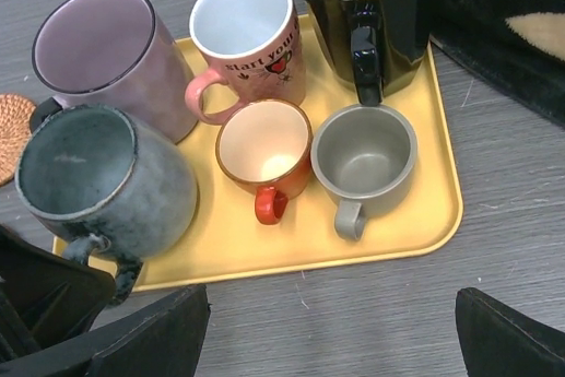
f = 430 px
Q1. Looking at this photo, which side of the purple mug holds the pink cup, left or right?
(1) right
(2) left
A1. (1) right

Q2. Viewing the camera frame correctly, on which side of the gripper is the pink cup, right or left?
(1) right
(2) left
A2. (2) left

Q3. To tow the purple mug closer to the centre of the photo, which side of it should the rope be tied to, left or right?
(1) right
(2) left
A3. (1) right

